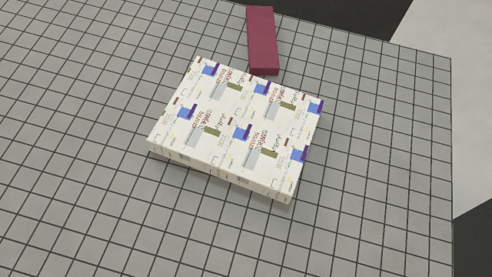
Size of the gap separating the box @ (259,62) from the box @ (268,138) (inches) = 0.6
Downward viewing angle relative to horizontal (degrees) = 60
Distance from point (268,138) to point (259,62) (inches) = 4.3
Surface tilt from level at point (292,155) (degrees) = 0
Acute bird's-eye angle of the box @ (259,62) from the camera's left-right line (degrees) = 87
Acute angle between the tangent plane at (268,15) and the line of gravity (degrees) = 90
